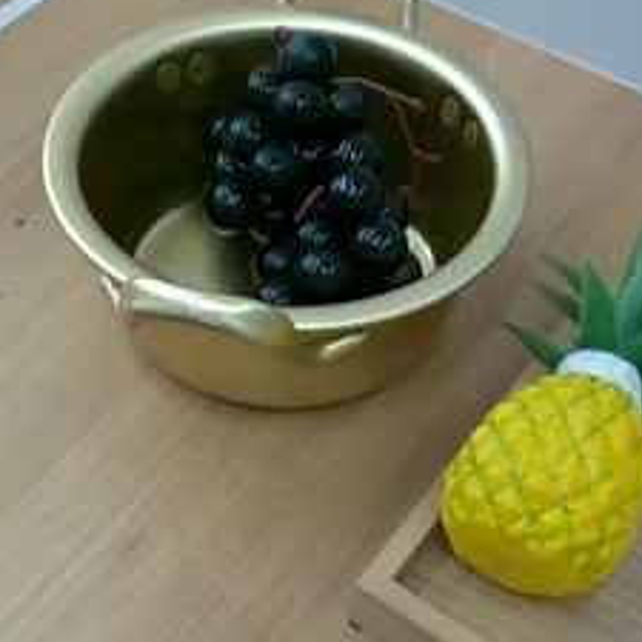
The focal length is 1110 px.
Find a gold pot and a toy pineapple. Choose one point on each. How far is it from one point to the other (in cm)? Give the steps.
Gold pot: pixel (126, 135), depth ≈ 41.7 cm
Toy pineapple: pixel (543, 500), depth ≈ 30.9 cm
Difference in the image plane ≈ 18.8 cm
Depth difference = 41.7 - 30.9 = 10.8 cm
Straight-line distance = sqrt(difference in the image plane^2 + depth difference^2) = sqrt(18.8^2 + 10.8^2) = 21.7 cm
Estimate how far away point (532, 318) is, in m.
0.435
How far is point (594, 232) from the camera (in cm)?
46.2
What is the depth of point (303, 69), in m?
0.397
